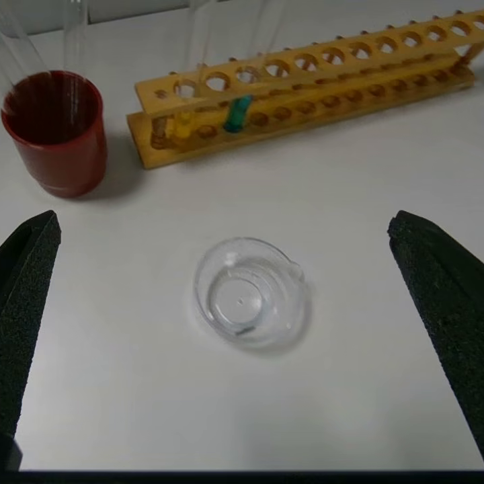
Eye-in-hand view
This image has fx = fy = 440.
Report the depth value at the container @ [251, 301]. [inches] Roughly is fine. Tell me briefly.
The container @ [251, 301] sits 15 inches from the camera.

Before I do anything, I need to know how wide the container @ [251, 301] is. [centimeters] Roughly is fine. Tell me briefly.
Edge to edge, the container @ [251, 301] spans 11 centimeters.

